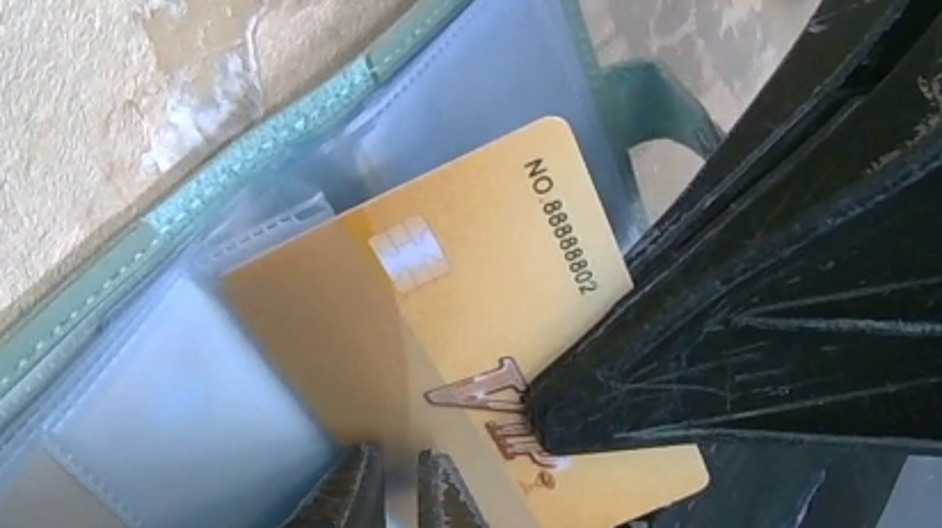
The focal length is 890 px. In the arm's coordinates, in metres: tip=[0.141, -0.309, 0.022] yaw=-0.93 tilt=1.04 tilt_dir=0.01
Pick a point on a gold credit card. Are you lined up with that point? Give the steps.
Gold credit card: at (389, 307)
Where the gripper would land if lowered straight down: (394, 471)
Gap right in the image ~ -0.010 m
Gap up in the image ~ 0.029 m
Image right, in the arm's axes = (cos(yaw), sin(yaw)) = (cos(-0.93), sin(-0.93)) = (0.598, -0.802)
Image up, in the arm's axes = (-sin(yaw), cos(yaw)) = (0.802, 0.598)
Move = gap right * image right + gap up * image up = -0.010 * (0.598, -0.802) + 0.029 * (0.802, 0.598) = (0.017, 0.025) m
New position = tip + move = (0.141, -0.309) + (0.017, 0.025) = (0.158, -0.284) m
Distance to move = sqrt(0.017**2 + 0.025**2) = 0.030 m
Lined up (within 0.02 m)? 0.030 >= 0.02, so no
